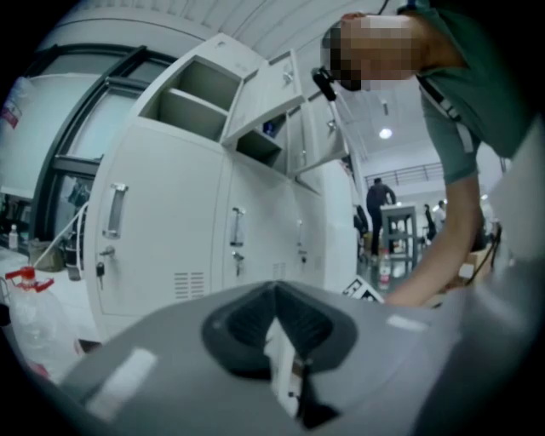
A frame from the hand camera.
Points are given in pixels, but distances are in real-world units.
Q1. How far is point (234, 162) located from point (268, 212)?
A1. Between point (234, 162) and point (268, 212), the distance is 0.192 meters.

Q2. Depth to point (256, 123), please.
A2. Along the camera's viewing axis, point (256, 123) is 0.257 meters out.

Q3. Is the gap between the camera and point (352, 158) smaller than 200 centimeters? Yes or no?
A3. No

